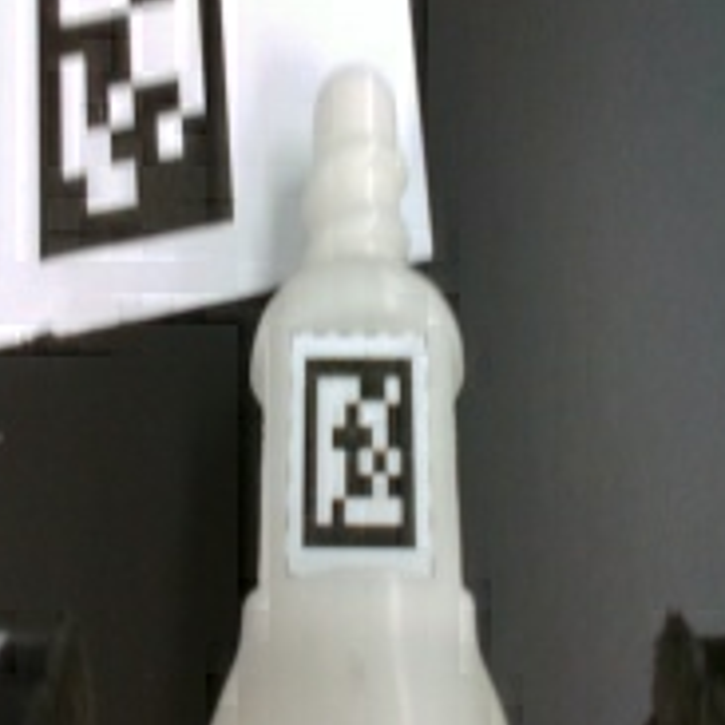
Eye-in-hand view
Compute the depth of the spot at column 635, row 310 in camera coordinates. (in centimetres)

Around 16.0 centimeters.

Which of the spot at column 314, row 330 and the spot at column 152, row 275 is at the front, depth-wise?

The spot at column 314, row 330.

Estimate how far from the lens the spot at column 616, row 548 is. (in centimetres)

Around 15.3 centimeters.

I'd like the distance from the camera to the spot at column 612, row 196. (in centimetres)

Around 16.3 centimeters.

how far away is the spot at column 101, row 473 from the camera in this shot
(in centimetres)

Around 14.6 centimeters.

Give me the range from the camera to the spot at column 168, row 410. (in centimetres)

Around 14.9 centimeters.

Let me check the distance from the spot at column 101, row 473 to the spot at column 612, row 196. (in centimetres)

Around 13.2 centimeters.

How far are the spot at column 616, row 548 and the spot at column 635, row 310 from each other? (in centimetres)

Around 3.4 centimeters.

